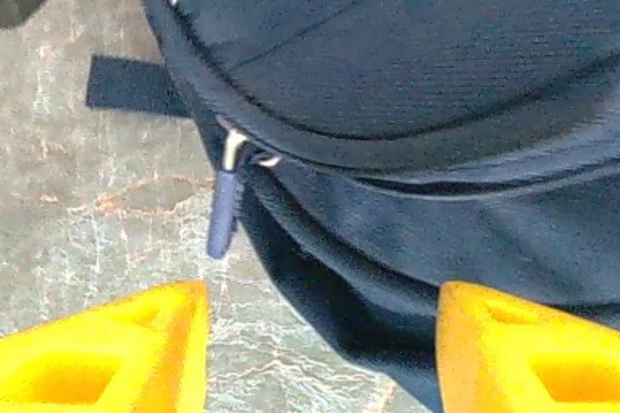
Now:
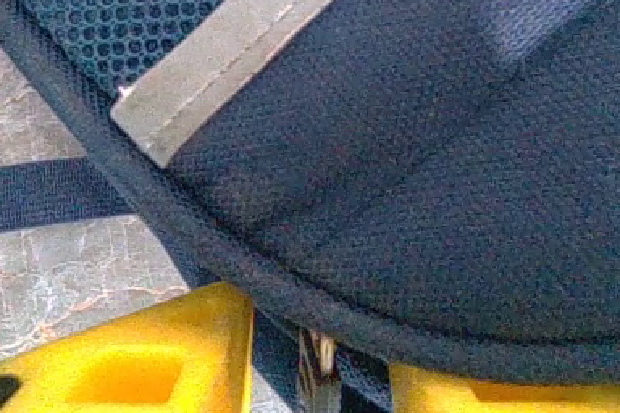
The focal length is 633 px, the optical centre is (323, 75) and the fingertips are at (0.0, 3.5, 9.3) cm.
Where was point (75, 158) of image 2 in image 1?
[150, 62]
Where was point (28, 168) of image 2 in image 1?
[117, 62]
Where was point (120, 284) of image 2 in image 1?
[168, 172]
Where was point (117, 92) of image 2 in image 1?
out of view
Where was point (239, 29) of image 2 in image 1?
out of view
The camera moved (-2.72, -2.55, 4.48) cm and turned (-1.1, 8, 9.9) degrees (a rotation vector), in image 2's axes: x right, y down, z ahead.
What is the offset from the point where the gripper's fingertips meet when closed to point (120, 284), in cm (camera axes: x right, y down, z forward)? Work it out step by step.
Same point in image 1: (168, 172)
Lens distortion: small
With the camera's turn undone = (168, 172) rotated by (1.1, -8, -9.9) degrees = (91, 198)
Shift in y = 198 - 284 = -86 px
Pixels from centre = 198 - 75 = 123 px
Depth = (focal length * move down - pixels from centre * move ahead) / shift = (633 * (-2.55) - 123 * 4.48) / (-86) = (-1614.15 - 551.04) / (-86) = -2165.19 / (-86) = 25.2 cm
Right of the camera = (x - centre x) * depth / focal length = (120 - 323) * 25.2 / 633 = -8.1 cm
Down from the camera = (y - centre y) * depth / focal length = (284 - 75) * 25.2 / 633 = 8.3 cm
From the fingertips = (right, down, depth) - fingertips = (-8.1, 8.3, 25.2) - (0.0, 3.5, 9.3) = (-8.1, 4.8, 15.9) cm
Between the fingers? no
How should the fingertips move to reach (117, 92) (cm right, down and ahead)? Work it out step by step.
Same point in image 1: out of view, so can't triangulate
Estimated depth ~ 7.6 cm
Right of the camera = (x - centre x) * depth / focal length = (117 - 323) * 7.6 / 633 = -2.5 cm
Down from the camera = (y - centre y) * depth / focal length = (92 - 75) * 7.6 / 633 = 0.2 cm
From the fingertips = (right, down, depth) - fingertips = (-2.5, 0.2, 7.6) - (0.0, 3.5, 9.3) = (-2.5, -3.3, -1.7) cm
Between the fingers? no
